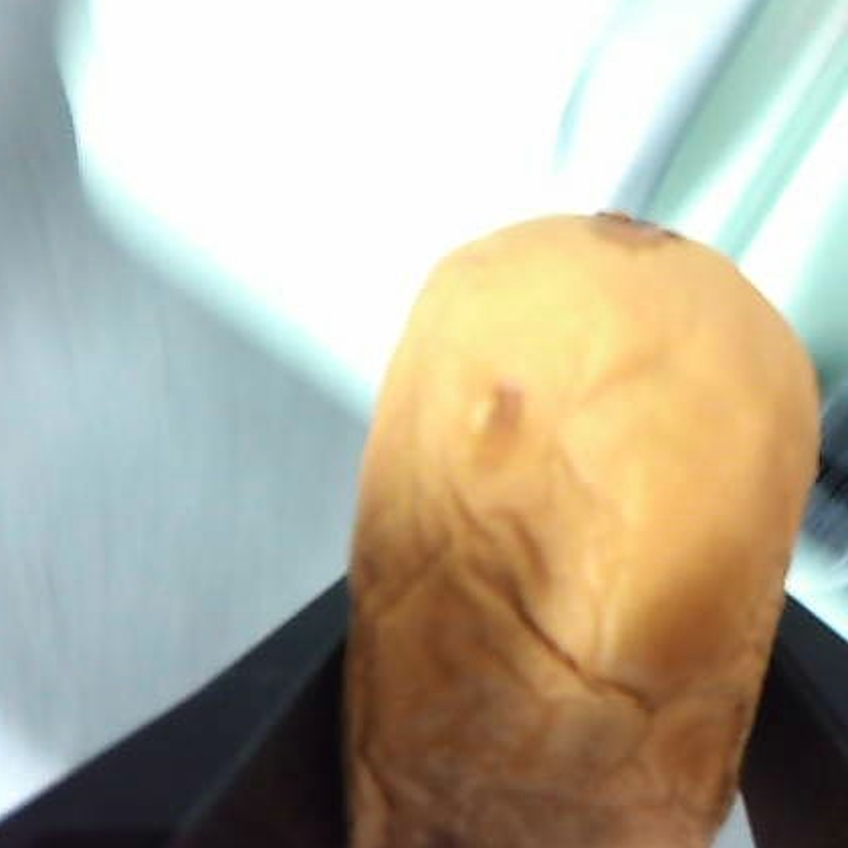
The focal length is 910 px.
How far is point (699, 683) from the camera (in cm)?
8.0
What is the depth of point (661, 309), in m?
0.079
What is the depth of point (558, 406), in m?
0.076
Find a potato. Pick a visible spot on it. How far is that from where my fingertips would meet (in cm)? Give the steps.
Where the fingertips would meet: at (548, 585), depth ≈ 12.3 cm
Potato: at (574, 542), depth ≈ 7.5 cm
Ahead = object depth - fingertip depth = 7.5 - 12.3 = -4.8 cm
Right of the fingertips ≈ 0.2 cm
Down from the fingertips ≈ -1.5 cm
Distance = sqrt(ahead^2 + right^2 + down^2) = sqrt((-4.8)^2 + 0.2^2 + (-1.5)^2) = 5.0 cm
